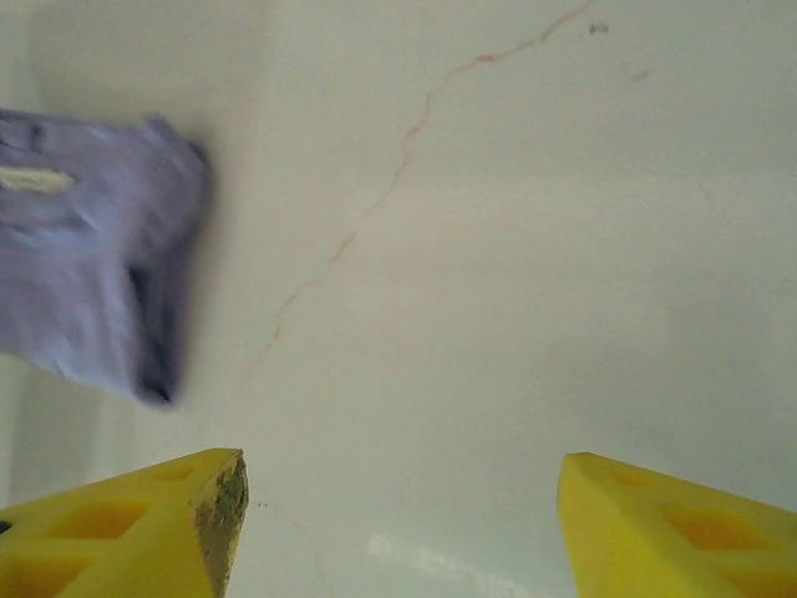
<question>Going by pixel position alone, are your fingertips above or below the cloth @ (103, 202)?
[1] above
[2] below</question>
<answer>2</answer>
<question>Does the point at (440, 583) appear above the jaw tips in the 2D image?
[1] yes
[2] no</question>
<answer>2</answer>
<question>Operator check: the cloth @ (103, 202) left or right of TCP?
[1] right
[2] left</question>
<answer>2</answer>
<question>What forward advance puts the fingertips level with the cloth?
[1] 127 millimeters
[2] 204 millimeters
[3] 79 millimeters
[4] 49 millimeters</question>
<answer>2</answer>
